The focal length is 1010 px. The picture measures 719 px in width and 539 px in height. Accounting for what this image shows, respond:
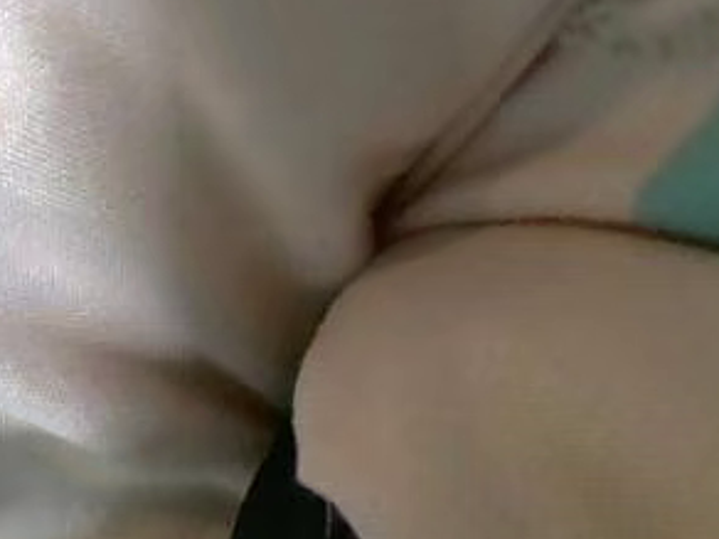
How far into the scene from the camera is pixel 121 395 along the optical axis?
85 mm

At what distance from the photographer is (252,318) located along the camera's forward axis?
0.084m

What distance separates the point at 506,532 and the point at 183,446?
0.036 metres

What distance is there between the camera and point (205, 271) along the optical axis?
0.078 metres

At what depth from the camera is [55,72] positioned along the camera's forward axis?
0.217 ft

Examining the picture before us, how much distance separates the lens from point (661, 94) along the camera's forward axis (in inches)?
2.63

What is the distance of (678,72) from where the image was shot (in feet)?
0.217

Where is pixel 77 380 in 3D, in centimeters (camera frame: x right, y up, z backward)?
(-2.3, -0.9, -8.3)

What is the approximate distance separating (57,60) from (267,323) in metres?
0.029

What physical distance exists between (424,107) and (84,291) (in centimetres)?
2.9

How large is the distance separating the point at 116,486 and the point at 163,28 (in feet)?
0.155

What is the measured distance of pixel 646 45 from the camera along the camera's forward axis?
6.6 centimetres

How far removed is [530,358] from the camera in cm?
6.6

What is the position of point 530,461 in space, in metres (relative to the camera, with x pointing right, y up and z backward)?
(0.011, -0.012, -0.066)

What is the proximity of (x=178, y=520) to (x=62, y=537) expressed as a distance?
1.1 centimetres

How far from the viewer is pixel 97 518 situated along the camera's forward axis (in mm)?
96

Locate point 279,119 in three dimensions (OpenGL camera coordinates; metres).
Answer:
(-0.006, 0.011, -0.071)
